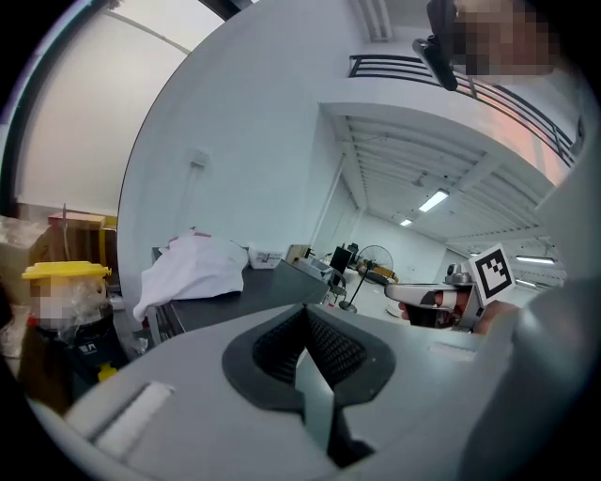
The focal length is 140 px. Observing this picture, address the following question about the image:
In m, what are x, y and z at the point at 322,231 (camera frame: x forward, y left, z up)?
(3.220, -0.448, 0.133)

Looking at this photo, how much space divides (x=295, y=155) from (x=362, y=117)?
1160 millimetres

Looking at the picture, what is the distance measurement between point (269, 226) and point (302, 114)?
1175 mm

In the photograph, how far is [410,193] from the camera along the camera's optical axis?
9.534 feet

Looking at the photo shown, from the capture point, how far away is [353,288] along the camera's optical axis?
377.0 centimetres

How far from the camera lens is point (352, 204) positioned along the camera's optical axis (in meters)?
4.670

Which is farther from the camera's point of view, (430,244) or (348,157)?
(430,244)

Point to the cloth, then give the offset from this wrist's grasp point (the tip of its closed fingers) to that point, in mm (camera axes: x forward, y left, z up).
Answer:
(192, 269), offset (176, 271, -23)

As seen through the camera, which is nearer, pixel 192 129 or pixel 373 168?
pixel 192 129

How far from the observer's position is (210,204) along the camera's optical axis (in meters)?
0.830

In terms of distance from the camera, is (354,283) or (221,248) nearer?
(221,248)

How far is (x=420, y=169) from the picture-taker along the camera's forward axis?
1884 mm

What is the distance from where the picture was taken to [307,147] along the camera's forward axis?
139.3 cm

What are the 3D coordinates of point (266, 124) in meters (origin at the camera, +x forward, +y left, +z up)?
(0.893, 0.279, 0.858)

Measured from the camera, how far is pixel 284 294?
0.464 m

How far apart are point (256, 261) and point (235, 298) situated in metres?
0.204

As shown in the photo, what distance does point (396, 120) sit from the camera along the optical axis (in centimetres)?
102.6

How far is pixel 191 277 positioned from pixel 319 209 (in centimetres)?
215.1
